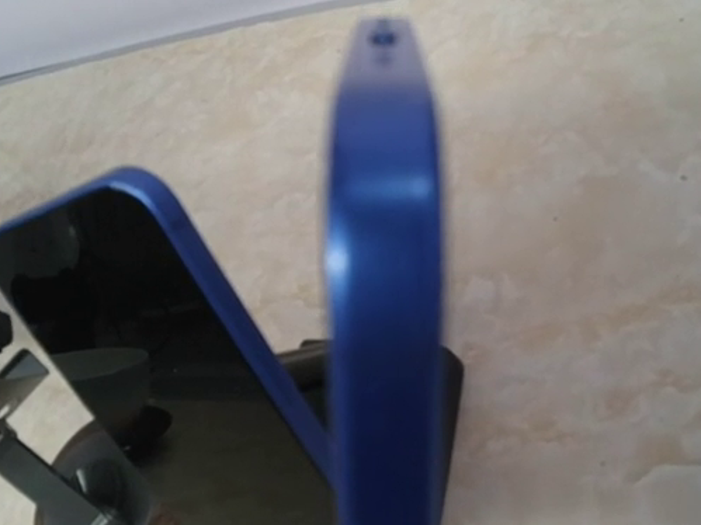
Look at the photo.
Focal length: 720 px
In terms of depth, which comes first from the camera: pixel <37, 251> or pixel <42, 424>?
pixel <37, 251>

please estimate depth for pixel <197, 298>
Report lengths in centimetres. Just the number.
14.8

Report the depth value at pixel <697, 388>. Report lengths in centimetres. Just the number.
22.8

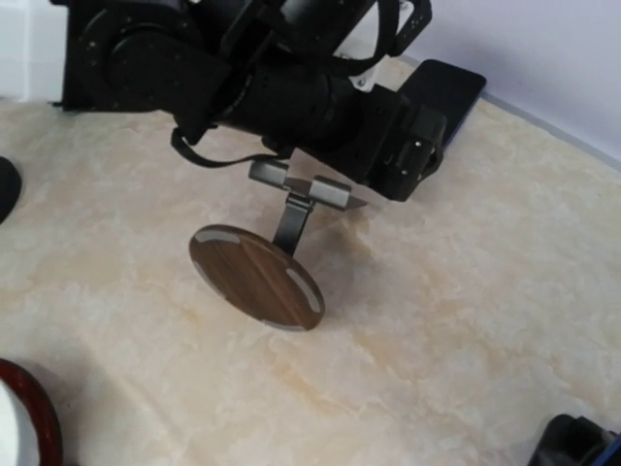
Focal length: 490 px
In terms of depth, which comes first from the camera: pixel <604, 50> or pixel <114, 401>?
pixel <114, 401>

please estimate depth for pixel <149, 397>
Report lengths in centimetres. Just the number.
30.9

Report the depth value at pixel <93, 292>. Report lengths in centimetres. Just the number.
36.1

